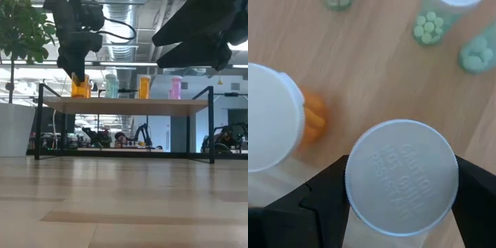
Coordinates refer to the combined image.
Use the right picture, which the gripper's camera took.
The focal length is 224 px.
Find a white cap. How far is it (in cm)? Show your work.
Pixel: (401, 178)
Endpoints: (345, 178), (458, 178)
Span in the image = 458 - 345 = 113 px
Physical span ≈ 4.4 cm
Depth = focal length × physical span / span in the image = 224 × 4.4 / 113 = 8.7 cm
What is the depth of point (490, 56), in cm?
12.3
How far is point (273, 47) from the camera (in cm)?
15.4
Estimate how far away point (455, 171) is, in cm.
8.8
